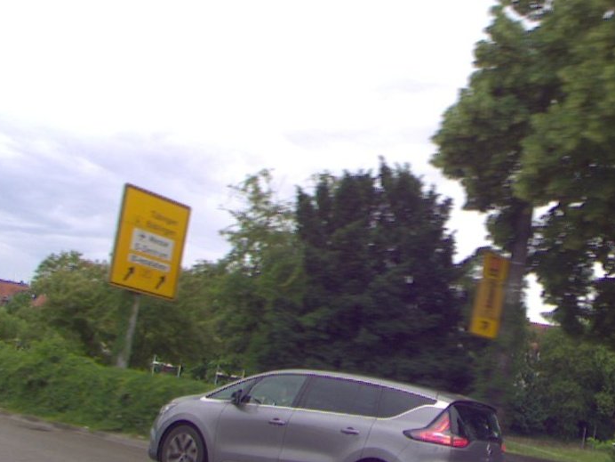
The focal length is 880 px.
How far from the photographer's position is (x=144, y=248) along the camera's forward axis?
61.2ft

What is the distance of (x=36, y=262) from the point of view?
59.5 feet

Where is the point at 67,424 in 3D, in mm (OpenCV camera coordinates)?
(-4465, 3500, 16770)

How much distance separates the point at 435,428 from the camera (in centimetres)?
915

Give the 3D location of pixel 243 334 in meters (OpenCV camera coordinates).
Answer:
(-1.29, 2.06, 18.42)

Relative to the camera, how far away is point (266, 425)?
10.2m

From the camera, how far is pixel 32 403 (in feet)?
59.3

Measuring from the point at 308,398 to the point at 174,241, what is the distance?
873 cm

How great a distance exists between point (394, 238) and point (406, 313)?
1.37m

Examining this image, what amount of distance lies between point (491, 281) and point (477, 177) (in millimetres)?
1682

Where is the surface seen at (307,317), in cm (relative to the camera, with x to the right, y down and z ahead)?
(2, 148, 1566)

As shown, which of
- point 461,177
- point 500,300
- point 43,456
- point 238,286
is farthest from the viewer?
point 238,286

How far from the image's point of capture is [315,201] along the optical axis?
16.9 meters

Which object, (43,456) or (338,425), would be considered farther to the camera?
(43,456)

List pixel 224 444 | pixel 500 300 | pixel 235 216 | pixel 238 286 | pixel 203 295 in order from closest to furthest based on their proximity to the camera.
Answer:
pixel 224 444 < pixel 500 300 < pixel 238 286 < pixel 235 216 < pixel 203 295

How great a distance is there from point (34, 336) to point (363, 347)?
8.30 m

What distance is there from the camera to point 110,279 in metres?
17.9

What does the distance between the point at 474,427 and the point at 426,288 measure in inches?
271

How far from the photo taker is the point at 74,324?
808 inches

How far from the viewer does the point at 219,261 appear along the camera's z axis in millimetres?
19967

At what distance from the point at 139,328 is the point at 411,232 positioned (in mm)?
6521

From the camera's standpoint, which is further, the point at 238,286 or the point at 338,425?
the point at 238,286

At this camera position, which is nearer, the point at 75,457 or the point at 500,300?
the point at 75,457
